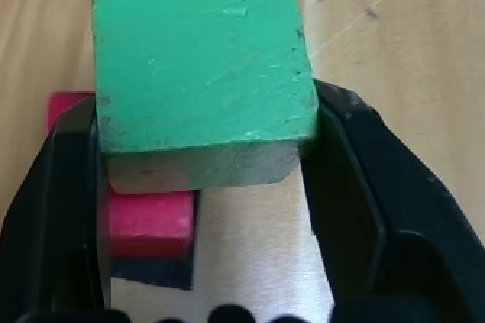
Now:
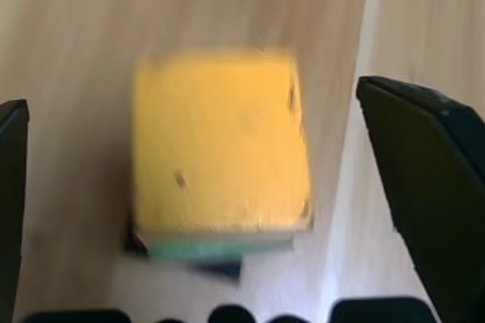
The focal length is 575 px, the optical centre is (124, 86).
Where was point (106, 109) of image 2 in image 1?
[10, 88]
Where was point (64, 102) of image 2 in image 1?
out of view
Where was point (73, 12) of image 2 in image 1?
out of view
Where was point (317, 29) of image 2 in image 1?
out of view
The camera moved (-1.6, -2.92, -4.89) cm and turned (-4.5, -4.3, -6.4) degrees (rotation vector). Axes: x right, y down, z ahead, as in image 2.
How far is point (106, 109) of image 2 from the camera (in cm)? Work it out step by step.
Match in image 1: (10, 88)
Lens distortion: small
Without the rotation = (10, 88) rotated by (4.5, 4.3, 6.4) degrees = (57, 33)
Parallax in y = 33 − 109 = -76 px
Pixels from centre = 33 − 86 = -53 px
Depth = (focal length × move down − pixels from centre × move ahead) / parallax = (575 × (-2.92) − (-53) × (-4.89)) / (-76) = (-1679 − 259.17) / (-76) = -1938.17 / (-76) = 25.5 cm
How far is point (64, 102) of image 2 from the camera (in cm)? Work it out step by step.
Match in image 1: out of view, so can't triangulate
Depth ≈ 25.5 cm
